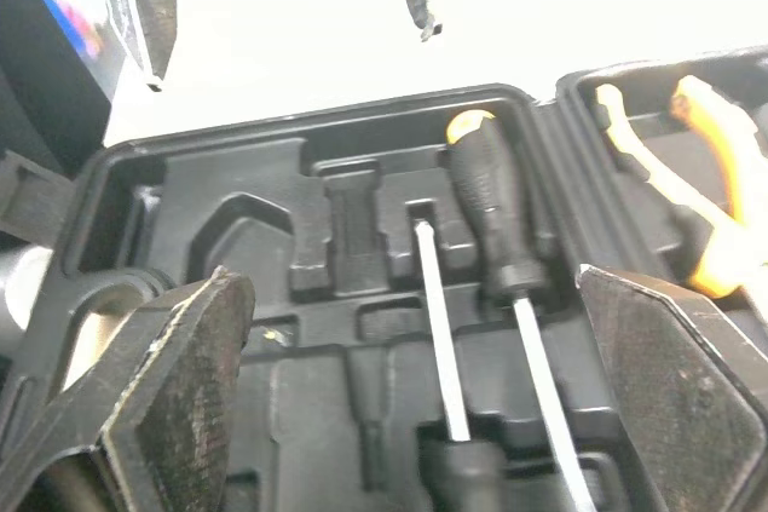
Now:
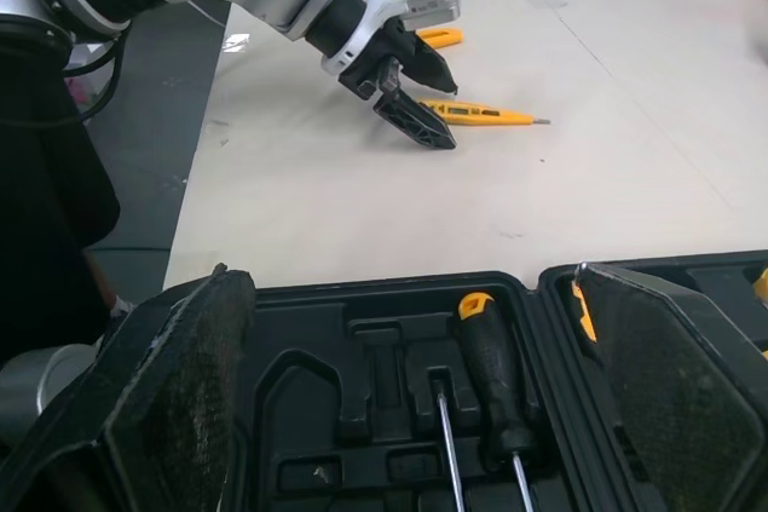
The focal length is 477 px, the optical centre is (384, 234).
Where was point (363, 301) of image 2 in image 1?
[326, 134]
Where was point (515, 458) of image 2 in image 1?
[522, 299]
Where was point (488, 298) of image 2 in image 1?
[485, 115]
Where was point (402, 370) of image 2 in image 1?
[375, 210]
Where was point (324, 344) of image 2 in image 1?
[277, 186]
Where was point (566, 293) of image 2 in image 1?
[591, 100]
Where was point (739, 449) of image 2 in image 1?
on the gripper
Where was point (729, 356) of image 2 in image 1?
on the gripper
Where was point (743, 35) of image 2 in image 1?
out of view
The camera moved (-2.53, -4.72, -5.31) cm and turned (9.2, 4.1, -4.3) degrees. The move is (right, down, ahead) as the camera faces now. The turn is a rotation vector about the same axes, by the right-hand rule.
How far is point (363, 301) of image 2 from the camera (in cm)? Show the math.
In image 1: (326, 134)
Lens distortion: small
Corrected for the turn = (326, 134) rotated by (-9.2, -4.1, 4.3) degrees = (297, 206)
Shift in y = 206 - 301 = -95 px
Pixels from centre = 206 - 234 = -28 px
Depth = (focal length * move down - pixels from centre * move ahead) / shift = (477 * (-4.72) - (-28) * (-5.31)) / (-95) = (-2251.44 - 148.68) / (-95) = -2400.12 / (-95) = 25.3 cm
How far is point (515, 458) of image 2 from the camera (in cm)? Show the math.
In image 1: (522, 299)
Lens distortion: small
Corrected for the turn = (522, 299) rotated by (-9.2, -4.1, 4.3) degrees = (482, 387)
Shift in y = 387 - 458 = -71 px
Pixels from centre = 387 - 234 = 153 px
Depth = (focal length * move down - pixels from centre * move ahead) / shift = (477 * (-4.72) - 153 * (-5.31)) / (-71) = (-2251.44 - (-812.43)) / (-71) = -1439.01 / (-71) = 20.3 cm
